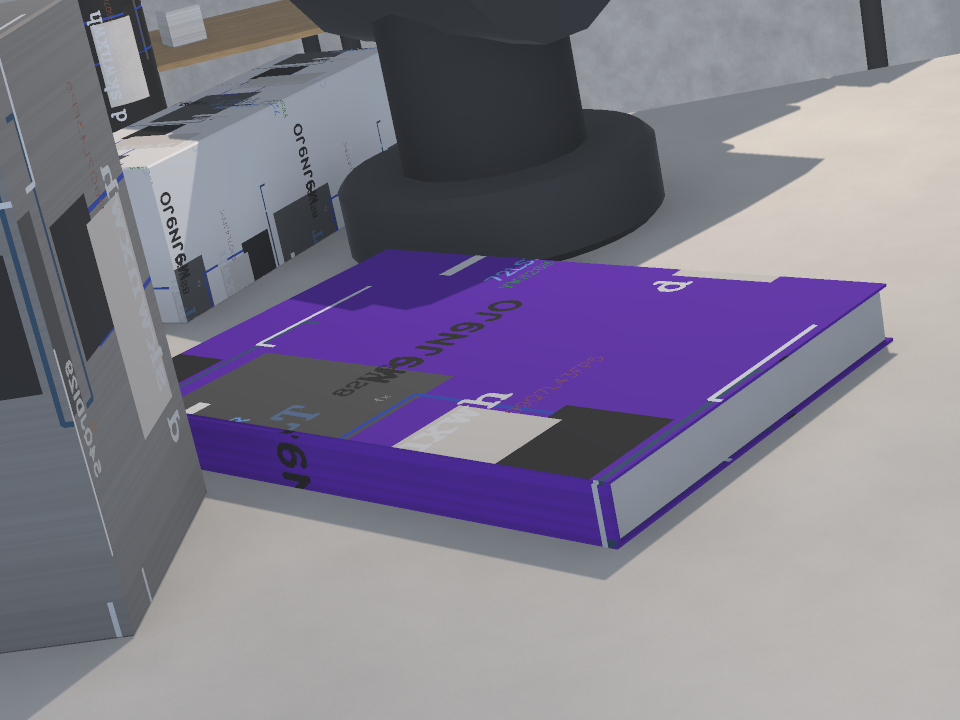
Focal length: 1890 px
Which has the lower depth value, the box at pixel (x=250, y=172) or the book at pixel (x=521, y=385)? book
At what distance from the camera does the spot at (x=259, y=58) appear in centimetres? 432.5
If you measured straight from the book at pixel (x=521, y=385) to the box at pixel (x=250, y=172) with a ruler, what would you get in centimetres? 27.5
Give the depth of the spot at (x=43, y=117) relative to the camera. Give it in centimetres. 52.1
